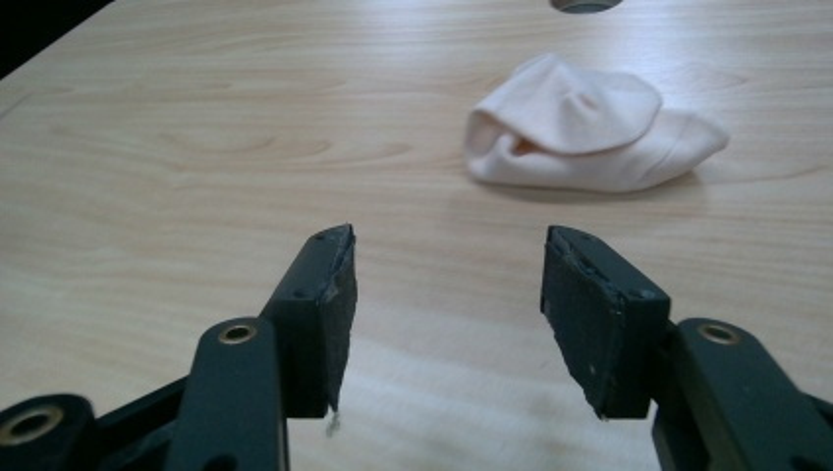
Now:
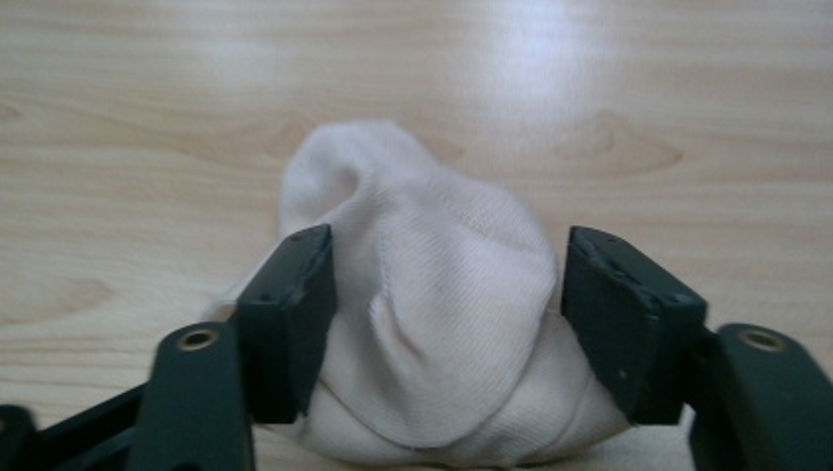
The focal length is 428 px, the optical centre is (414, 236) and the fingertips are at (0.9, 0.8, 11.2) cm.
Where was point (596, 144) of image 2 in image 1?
[687, 78]
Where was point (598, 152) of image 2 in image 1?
[688, 81]
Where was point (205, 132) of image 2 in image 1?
[449, 83]
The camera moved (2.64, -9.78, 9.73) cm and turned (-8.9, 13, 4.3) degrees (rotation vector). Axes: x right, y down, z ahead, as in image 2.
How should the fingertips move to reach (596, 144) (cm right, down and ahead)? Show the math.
Match in image 1: (687, 78)
Lens distortion: small
Without the rotation = (687, 78) rotated by (8.9, -13, -4.3) degrees = (566, 3)
Parallax in y = 3 - 144 = -141 px
Pixels from centre = 3 - 236 = -233 px
Depth = (focal length × move down - pixels from centre × move ahead) / parallax = (428 × (-9.78) - (-233) × 9.73) / (-141) = (-4185.84 - (-2267.09)) / (-141) = -1918.75 / (-141) = 13.6 cm
Right of the camera = (x - centre x) × depth / focal length = (596 - 414) × 13.6 / 428 = 5.8 cm
Down from the camera = (y - centre y) × depth / focal length = (144 - 236) × 13.6 / 428 = -2.9 cm
From the fingertips = (right, down, depth) - fingertips = (5.8, -2.9, 13.6) - (0.9, 0.8, 11.2) = (4.9, -3.7, 2.4) cm
If I closed now, would that point be between the fingertips? no
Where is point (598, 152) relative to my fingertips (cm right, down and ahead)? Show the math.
Match in image 1: (688, 81)
Lens distortion: small
Without the rotation = (688, 81) rotated by (8.9, -13, -4.3) degrees = (567, 6)
Parallax in y = 6 - 152 = -146 px
Pixels from centre = 6 - 236 = -230 px
Depth = (focal length × move down - pixels from centre × move ahead) / parallax = (428 × (-9.78) - (-230) × 9.73) / (-146) = (-4185.84 - (-2237.9)) / (-146) = -1947.94 / (-146) = 13.3 cm
Right of the camera = (x - centre x) × depth / focal length = (598 - 414) × 13.3 / 428 = 5.7 cm
Down from the camera = (y - centre y) × depth / focal length = (152 - 236) × 13.3 / 428 = -2.6 cm
From the fingertips = (right, down, depth) - fingertips = (5.7, -2.6, 13.3) - (0.9, 0.8, 11.2) = (4.8, -3.4, 2.1) cm
If I closed now, would that point be between the fingertips? no
